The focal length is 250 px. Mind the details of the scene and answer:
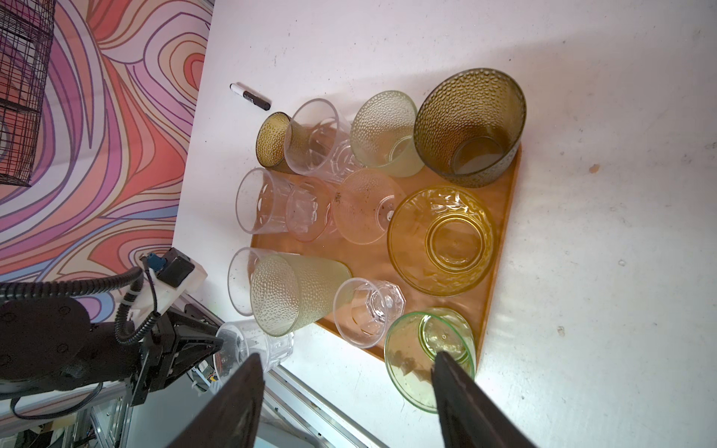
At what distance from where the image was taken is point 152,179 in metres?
0.67

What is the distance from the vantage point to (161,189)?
26.92 inches

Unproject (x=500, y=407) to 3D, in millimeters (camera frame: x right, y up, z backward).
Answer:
(150, -164, -239)

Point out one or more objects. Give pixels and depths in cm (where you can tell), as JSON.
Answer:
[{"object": "tray", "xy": [502, 217], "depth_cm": 25.0}, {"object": "green glass", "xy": [427, 349]}]

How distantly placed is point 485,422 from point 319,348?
33.7 cm

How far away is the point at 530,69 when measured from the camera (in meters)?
0.25

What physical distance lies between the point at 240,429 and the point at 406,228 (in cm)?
19.0

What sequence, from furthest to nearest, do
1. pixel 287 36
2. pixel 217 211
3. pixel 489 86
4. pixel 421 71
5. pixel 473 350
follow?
pixel 217 211 → pixel 287 36 → pixel 421 71 → pixel 473 350 → pixel 489 86

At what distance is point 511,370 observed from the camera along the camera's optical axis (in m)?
0.24

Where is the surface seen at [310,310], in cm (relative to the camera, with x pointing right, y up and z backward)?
(-3.4, -8.3, -25.5)

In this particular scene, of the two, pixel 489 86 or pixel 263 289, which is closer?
pixel 489 86

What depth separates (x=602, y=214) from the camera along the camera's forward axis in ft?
0.70

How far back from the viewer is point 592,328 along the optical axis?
21.0 cm

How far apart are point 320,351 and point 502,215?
28.8cm

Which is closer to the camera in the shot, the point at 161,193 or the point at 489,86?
the point at 489,86

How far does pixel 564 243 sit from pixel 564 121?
0.11 metres

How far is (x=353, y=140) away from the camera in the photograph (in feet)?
0.88

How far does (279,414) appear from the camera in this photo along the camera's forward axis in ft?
1.31
